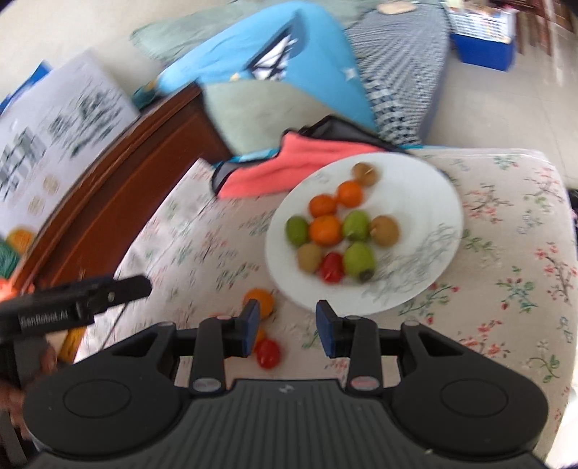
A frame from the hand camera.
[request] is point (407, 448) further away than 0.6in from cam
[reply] Yes
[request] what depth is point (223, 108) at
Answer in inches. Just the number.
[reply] 18.2
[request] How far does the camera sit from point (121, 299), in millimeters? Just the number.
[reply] 164
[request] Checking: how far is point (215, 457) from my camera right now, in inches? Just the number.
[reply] 1.4
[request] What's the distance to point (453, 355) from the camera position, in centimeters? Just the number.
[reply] 6.5
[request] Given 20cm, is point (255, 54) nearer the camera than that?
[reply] No
